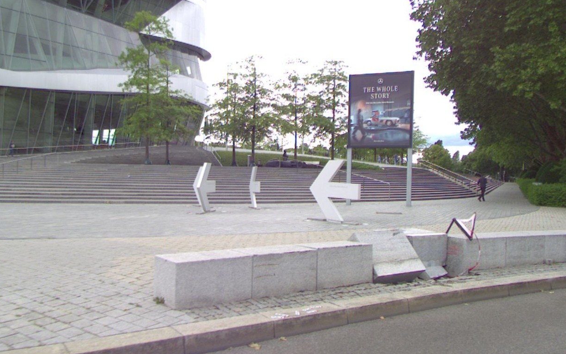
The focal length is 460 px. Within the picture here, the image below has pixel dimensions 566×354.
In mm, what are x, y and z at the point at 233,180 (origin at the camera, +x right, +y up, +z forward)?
(-3331, -226, 30279)

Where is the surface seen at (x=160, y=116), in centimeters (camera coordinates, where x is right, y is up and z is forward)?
(-1050, 502, 3871)

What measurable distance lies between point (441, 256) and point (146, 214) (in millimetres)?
9738

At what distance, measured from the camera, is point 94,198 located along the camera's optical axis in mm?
21876

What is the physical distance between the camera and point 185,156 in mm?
52809

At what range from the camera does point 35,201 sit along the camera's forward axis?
20.4 m

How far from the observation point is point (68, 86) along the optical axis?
53.2 meters

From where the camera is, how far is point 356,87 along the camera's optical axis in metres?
24.1

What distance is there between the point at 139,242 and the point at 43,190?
706 inches

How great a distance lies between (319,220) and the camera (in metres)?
13.6

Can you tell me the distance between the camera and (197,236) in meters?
9.48

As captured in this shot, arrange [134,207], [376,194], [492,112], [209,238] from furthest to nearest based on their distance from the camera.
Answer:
1. [492,112]
2. [376,194]
3. [134,207]
4. [209,238]

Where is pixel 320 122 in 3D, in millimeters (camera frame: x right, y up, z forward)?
(3350, 4897, 44055)

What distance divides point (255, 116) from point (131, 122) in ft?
34.5

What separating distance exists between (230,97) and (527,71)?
2217 cm

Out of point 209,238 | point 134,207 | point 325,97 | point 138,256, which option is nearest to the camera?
point 138,256

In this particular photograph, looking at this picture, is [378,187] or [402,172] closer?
[378,187]

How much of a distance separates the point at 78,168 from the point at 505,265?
30832 mm

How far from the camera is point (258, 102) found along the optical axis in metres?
41.5

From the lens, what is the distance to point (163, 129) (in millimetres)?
37897

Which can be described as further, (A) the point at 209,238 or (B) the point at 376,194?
(B) the point at 376,194

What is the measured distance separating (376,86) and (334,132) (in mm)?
22596

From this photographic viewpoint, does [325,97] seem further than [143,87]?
Yes
